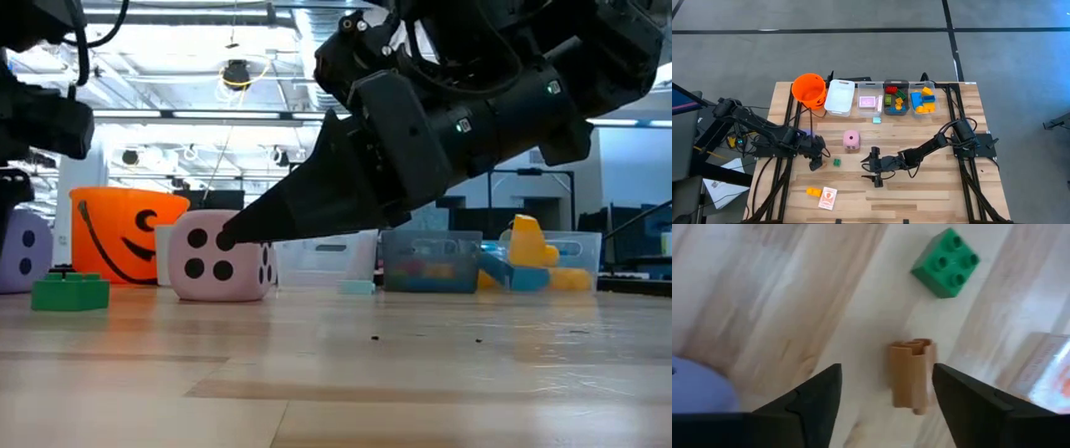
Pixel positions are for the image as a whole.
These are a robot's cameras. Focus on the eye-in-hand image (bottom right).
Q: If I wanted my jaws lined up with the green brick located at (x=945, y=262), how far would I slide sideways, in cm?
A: Best guess: 3.6 cm right.
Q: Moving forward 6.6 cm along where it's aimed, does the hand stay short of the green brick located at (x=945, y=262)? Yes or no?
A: No.
